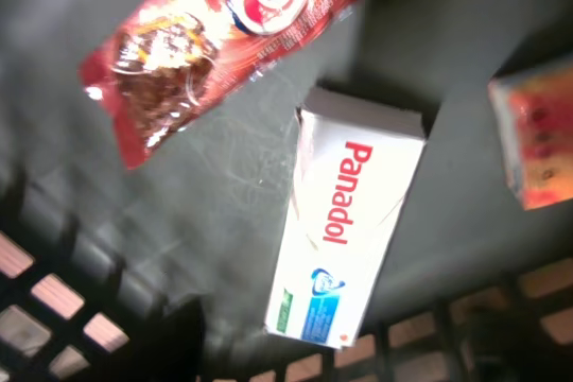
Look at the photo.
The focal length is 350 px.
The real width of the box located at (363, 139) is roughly 4.7 centimetres.
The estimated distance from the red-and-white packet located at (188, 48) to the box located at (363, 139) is 7.4 centimetres.
